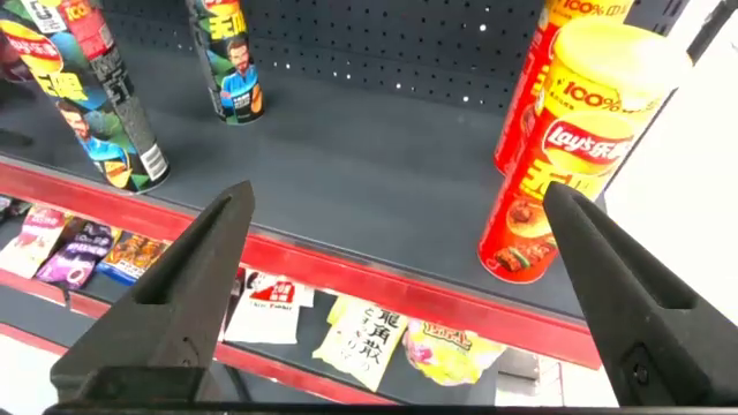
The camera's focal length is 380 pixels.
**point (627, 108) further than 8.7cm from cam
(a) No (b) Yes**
b

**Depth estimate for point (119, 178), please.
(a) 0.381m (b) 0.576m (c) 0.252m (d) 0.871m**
a

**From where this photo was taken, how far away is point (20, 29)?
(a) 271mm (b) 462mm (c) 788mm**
a

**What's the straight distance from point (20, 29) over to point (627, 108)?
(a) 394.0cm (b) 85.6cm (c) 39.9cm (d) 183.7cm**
c

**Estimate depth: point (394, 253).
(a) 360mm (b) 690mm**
a

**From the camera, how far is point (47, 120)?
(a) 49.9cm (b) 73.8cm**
a

